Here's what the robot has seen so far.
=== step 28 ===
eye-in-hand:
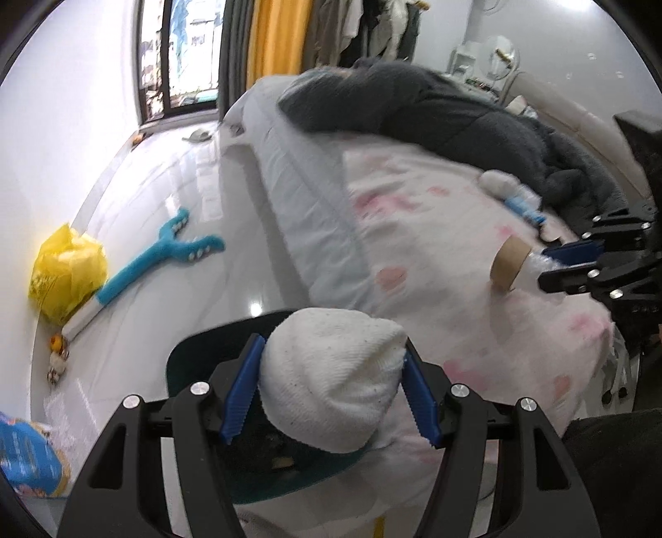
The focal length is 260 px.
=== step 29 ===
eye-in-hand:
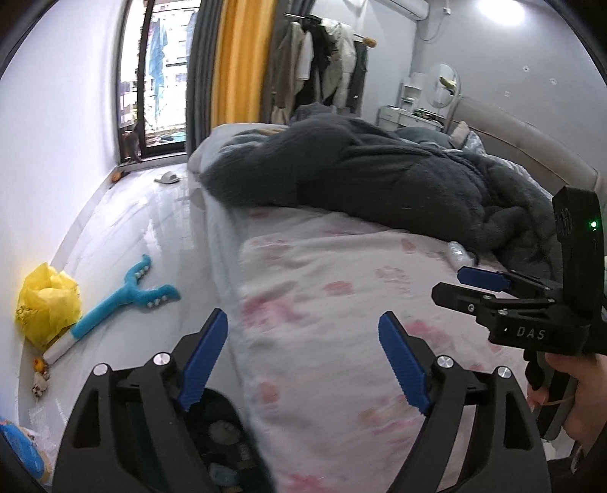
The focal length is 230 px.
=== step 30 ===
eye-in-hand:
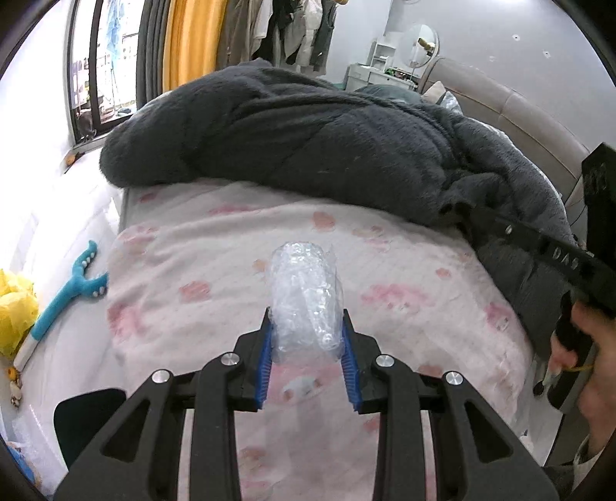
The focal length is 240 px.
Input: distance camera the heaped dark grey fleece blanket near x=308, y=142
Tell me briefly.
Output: Estimated at 28.7 centimeters.
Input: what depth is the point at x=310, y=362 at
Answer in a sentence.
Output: It's roughly 8.9 centimeters from the lens.
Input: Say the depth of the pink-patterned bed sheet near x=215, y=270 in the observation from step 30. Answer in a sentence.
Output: It's about 20.4 centimeters away.
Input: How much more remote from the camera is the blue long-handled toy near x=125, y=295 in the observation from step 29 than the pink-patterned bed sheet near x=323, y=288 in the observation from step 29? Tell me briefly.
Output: About 38.1 centimeters further away.
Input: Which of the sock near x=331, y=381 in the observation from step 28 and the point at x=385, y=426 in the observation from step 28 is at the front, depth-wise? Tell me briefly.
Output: the sock near x=331, y=381 in the observation from step 28
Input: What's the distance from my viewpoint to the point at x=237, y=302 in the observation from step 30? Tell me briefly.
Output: Around 18.8 centimeters.
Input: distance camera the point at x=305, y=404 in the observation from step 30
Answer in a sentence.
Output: That's 14.0 centimeters.
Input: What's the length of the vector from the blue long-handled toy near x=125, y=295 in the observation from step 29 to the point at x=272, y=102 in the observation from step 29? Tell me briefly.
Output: Around 168.0 centimeters.
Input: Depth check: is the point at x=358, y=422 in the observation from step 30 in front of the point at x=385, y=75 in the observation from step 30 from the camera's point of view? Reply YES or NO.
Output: YES
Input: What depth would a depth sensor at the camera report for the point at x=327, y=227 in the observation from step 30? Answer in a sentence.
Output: It's roughly 28.5 centimeters from the lens.
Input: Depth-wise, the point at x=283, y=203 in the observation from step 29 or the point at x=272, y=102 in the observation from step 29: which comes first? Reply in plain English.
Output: Looks like the point at x=283, y=203 in the observation from step 29.
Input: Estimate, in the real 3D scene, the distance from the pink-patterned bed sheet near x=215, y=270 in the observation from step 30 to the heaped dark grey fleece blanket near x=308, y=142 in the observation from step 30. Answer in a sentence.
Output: They're about 20.0 centimeters apart.
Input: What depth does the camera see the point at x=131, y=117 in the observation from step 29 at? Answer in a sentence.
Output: It's 145.5 centimeters away.
